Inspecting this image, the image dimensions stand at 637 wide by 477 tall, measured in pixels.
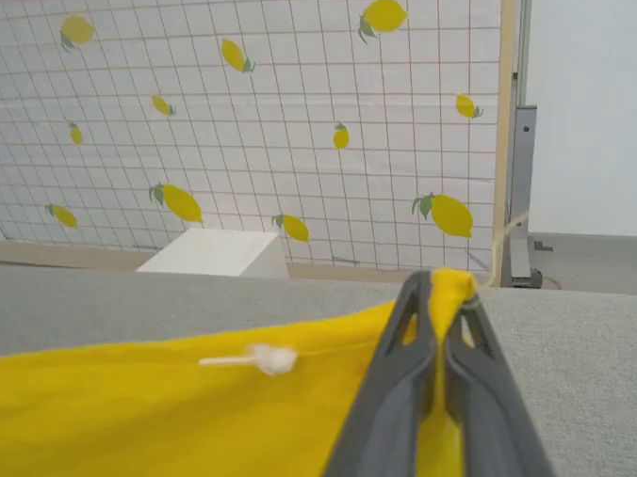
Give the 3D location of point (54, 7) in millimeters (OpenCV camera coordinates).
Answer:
(-479, -426, 960)

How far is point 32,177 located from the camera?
1.221 meters

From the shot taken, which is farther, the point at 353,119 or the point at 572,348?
the point at 353,119

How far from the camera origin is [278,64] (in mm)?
851

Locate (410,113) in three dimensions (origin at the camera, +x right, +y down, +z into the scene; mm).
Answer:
(160, -219, 802)

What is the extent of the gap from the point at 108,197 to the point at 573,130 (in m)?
1.021

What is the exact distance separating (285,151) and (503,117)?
0.416 meters

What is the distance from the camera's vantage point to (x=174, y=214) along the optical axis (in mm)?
1119

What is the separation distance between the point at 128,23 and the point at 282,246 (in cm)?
50.2

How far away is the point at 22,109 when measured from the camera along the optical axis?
3.681 ft

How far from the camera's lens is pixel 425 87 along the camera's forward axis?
30.30 inches

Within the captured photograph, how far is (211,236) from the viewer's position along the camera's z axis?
42.30 inches

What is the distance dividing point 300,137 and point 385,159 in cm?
16.8

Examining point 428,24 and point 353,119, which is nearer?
point 428,24

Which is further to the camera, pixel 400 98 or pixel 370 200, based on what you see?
pixel 370 200

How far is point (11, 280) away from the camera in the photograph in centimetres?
54.8

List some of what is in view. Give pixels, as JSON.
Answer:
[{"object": "shirt", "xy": [99, 432]}]

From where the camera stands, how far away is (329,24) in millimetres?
784
